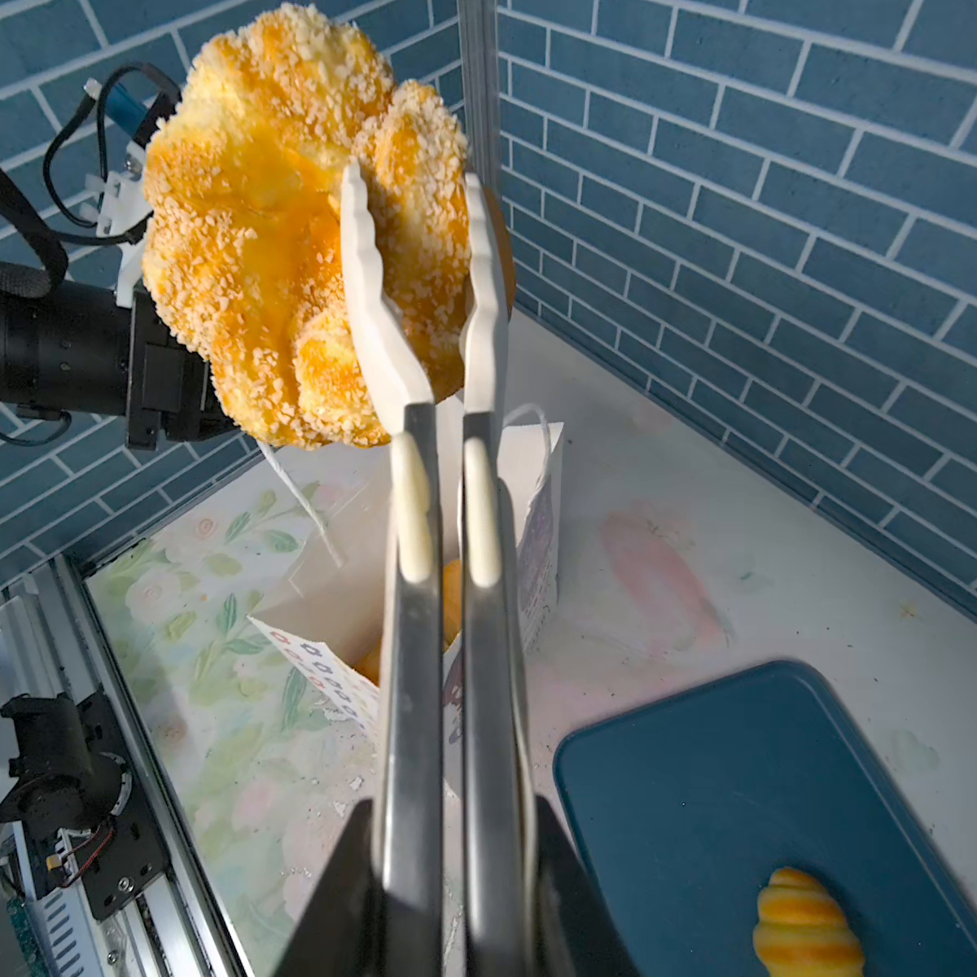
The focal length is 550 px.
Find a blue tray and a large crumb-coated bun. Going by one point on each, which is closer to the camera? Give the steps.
Blue tray: pixel (726, 785), depth ≈ 49.6 cm
Large crumb-coated bun: pixel (292, 103), depth ≈ 15.8 cm
Depths: 15.8 < 49.6
Closer: large crumb-coated bun
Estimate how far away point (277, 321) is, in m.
0.167
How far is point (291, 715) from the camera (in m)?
0.577
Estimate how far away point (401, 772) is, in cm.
7.5
